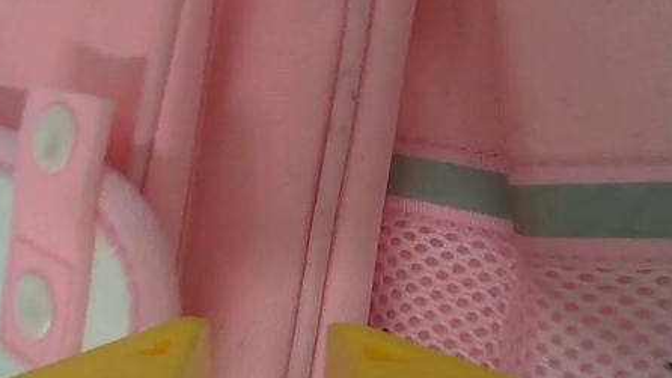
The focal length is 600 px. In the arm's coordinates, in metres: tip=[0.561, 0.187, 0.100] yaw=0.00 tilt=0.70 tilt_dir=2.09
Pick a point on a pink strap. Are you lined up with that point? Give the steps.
Pink strap: at (65, 127)
Going straight down, the gripper lands at: (303, 327)
Offset right in the picture ≈ -0.042 m
Offset up in the picture ≈ 0.037 m
Picture right, in the arm's axes = (cos(yaw), sin(yaw)) = (cos(0.00), sin(0.00)) = (1.000, 0.000)
Picture up, in the arm's axes = (-sin(yaw), cos(yaw)) = (0.000, 1.000)
Move = offset right × picture right + offset up × picture up = -0.042 × (1.000, 0.000) + 0.037 × (0.000, 1.000) = (-0.042, 0.037) m
New position = tip + move = (0.561, 0.187) + (-0.042, 0.037) = (0.519, 0.224) m
Distance to move = √((-0.042)² + 0.037²) = 0.056 m
Lined up (within 0.02 m)? 0.056 ≥ 0.02, so no
